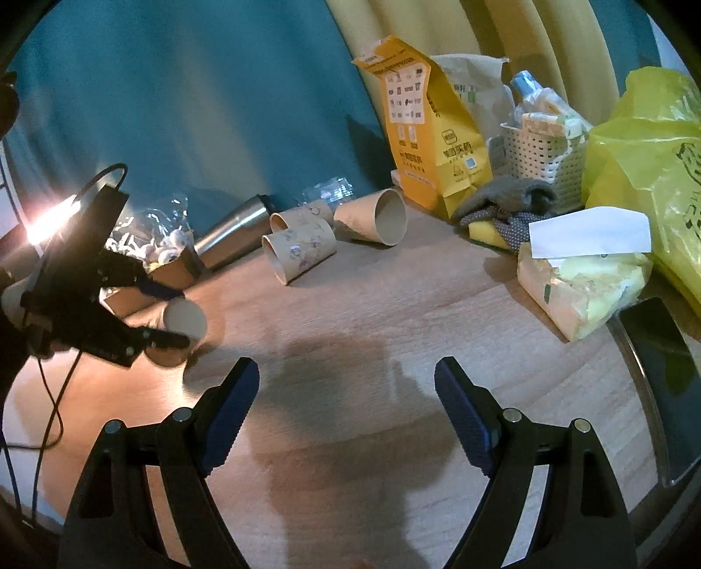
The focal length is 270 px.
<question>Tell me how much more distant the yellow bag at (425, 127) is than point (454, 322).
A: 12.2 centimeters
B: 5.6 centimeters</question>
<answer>B</answer>
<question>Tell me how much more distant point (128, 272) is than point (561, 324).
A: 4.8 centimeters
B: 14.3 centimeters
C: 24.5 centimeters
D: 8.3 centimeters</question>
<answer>A</answer>
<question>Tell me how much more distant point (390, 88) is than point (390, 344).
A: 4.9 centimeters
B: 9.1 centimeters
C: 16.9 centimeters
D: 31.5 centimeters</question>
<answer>B</answer>
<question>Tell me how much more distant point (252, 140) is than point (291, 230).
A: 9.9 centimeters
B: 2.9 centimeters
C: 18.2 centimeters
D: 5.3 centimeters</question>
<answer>A</answer>
